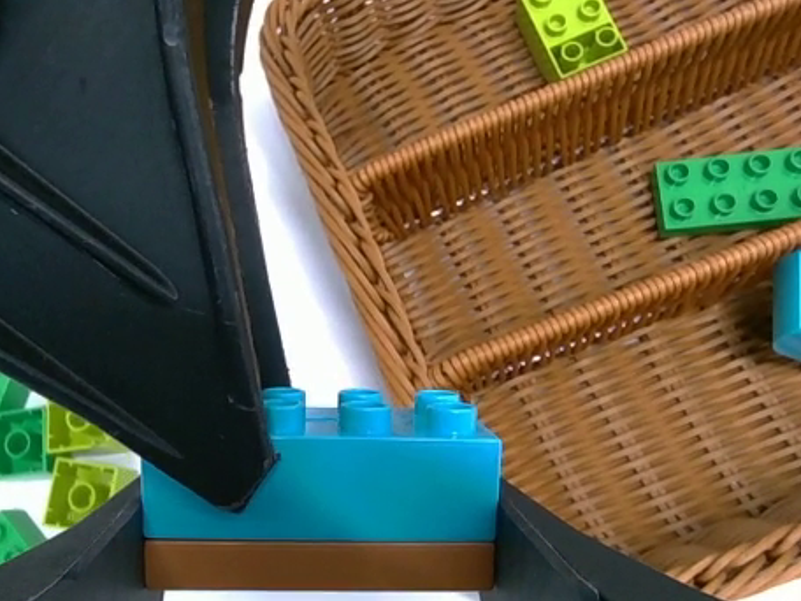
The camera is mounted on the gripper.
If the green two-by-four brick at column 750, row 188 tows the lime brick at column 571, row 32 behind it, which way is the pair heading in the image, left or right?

Right

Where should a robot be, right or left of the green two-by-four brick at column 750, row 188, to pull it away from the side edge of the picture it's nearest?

Left

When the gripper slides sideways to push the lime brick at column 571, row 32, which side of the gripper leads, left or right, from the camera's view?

Right

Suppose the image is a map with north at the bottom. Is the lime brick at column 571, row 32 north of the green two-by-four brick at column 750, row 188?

No

